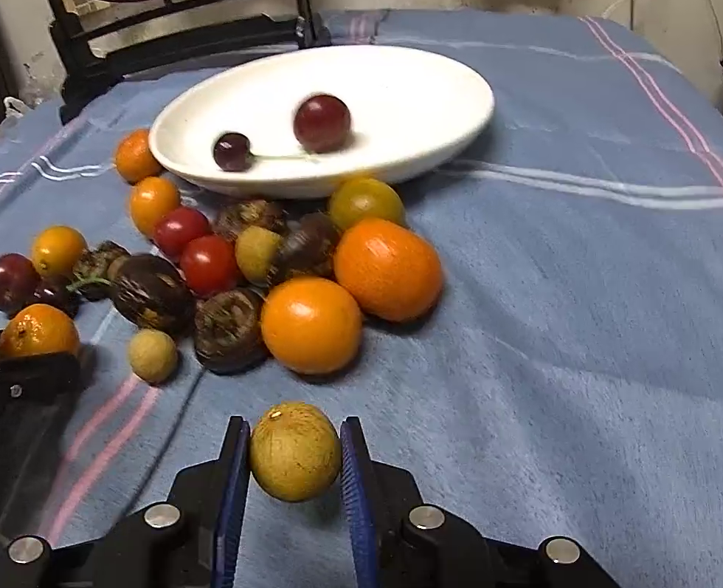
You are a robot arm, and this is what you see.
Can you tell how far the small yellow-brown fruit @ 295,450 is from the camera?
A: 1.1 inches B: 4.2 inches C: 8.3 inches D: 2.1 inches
B
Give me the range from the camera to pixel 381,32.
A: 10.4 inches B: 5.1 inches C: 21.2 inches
C
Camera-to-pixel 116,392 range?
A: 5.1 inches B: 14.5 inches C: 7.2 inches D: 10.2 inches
C
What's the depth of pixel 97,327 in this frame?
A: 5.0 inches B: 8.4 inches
B
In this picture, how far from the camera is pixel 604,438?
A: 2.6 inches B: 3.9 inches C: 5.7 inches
C
